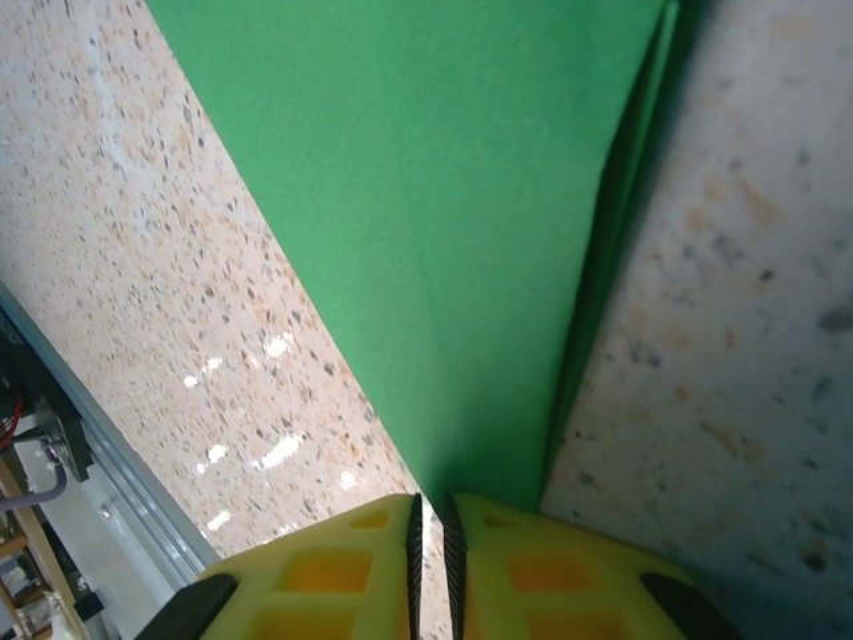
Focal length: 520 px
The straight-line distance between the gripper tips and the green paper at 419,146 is 6.4 cm.
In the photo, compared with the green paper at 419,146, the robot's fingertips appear lower.
